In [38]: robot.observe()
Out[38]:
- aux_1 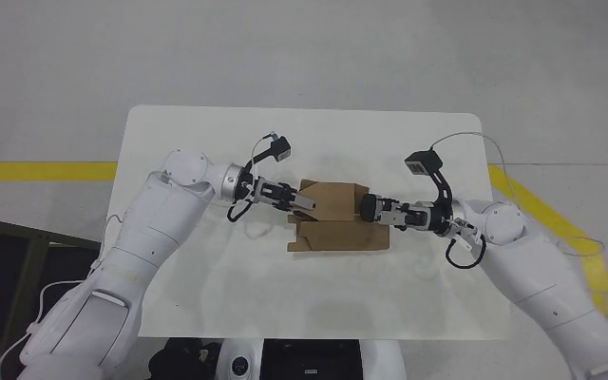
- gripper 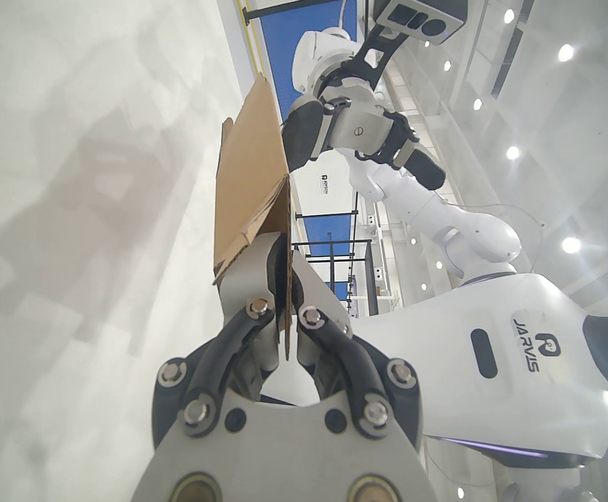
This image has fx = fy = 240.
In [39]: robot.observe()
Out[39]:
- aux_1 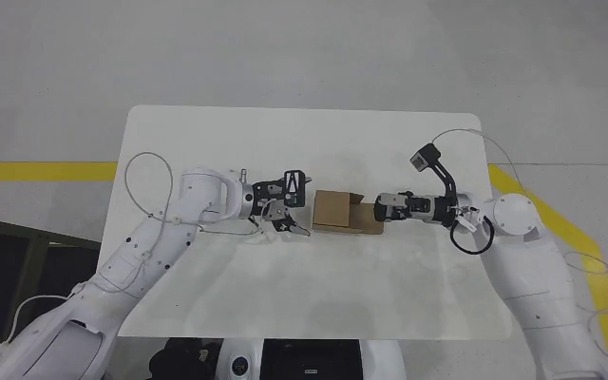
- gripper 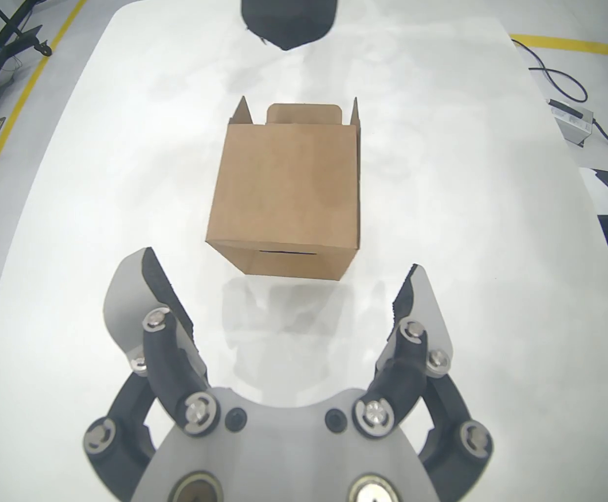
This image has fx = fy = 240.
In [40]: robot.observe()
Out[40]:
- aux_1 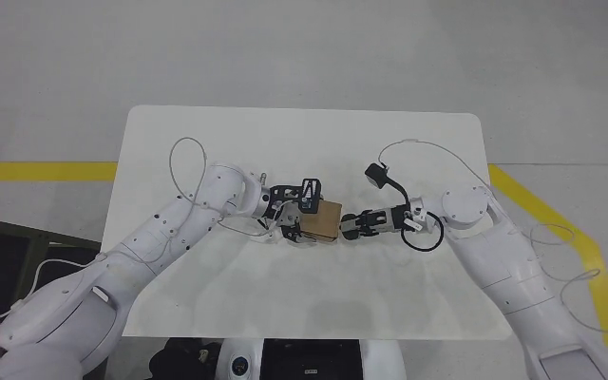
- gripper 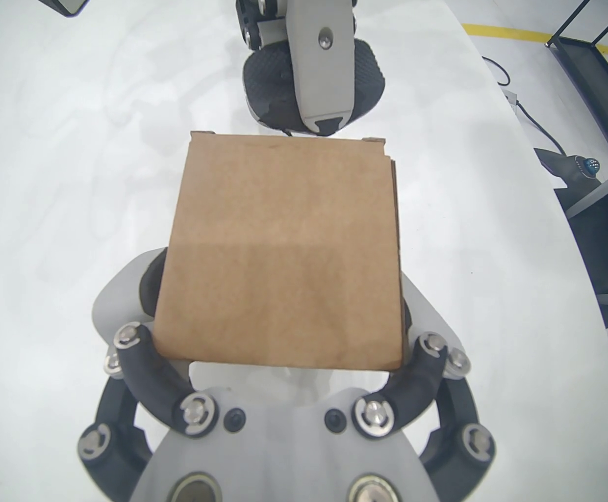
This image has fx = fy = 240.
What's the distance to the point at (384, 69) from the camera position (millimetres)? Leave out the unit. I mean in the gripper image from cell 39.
275
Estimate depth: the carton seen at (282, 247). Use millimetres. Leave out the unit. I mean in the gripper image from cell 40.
82
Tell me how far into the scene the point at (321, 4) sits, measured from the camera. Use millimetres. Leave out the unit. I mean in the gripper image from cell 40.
68
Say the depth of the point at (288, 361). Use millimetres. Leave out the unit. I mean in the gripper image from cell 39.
177
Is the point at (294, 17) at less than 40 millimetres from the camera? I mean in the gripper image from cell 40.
no
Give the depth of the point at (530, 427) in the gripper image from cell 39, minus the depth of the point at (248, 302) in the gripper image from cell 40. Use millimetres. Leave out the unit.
83
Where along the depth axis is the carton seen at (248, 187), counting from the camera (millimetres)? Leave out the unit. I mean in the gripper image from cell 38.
108
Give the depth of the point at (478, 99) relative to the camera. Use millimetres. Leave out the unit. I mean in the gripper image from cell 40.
241
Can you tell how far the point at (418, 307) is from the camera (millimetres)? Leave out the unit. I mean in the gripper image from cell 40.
95
